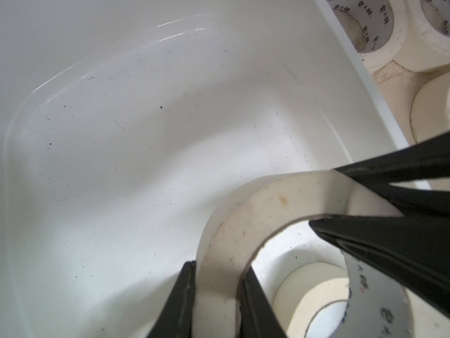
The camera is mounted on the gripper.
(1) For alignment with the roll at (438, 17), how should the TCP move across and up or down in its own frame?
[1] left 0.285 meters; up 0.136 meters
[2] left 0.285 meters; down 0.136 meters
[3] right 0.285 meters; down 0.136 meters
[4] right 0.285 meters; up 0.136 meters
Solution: [4]
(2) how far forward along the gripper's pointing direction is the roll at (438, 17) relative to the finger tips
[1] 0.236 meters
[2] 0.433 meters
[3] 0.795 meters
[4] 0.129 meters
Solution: [1]
